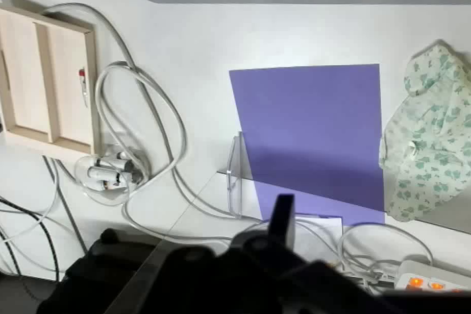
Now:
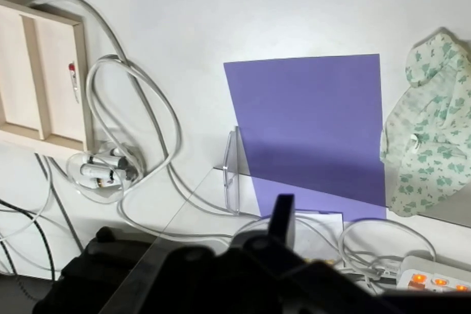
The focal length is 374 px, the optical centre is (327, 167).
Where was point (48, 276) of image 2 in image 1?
[52, 277]
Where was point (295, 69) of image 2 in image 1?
[297, 78]
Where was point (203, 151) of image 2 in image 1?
[207, 156]
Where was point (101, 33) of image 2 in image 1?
[111, 40]
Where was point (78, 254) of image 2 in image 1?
[82, 255]
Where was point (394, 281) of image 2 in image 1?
[392, 285]
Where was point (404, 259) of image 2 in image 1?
[402, 263]
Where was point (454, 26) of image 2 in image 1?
[450, 38]
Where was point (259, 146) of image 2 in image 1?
[262, 151]
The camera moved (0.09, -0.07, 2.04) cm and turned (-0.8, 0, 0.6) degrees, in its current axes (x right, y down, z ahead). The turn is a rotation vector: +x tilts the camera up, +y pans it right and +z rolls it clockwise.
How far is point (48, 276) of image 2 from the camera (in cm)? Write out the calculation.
Match in image 1: (52, 277)
Lens distortion: small
Corrected for the turn = (52, 277) rotated by (0.8, 0, -0.6) degrees = (54, 274)
Parallax in x = 54 - 48 = 6 px, too small to triangulate
Depth ≈ 102.3 cm
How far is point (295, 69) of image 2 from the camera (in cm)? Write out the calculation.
Match in image 1: (297, 78)
Lens distortion: small
Corrected for the turn = (297, 78) rotated by (0.8, 0, -0.6) degrees = (296, 73)
Parallax in y = 73 - 69 = 4 px, too small to triangulate
Depth ≈ 60.7 cm
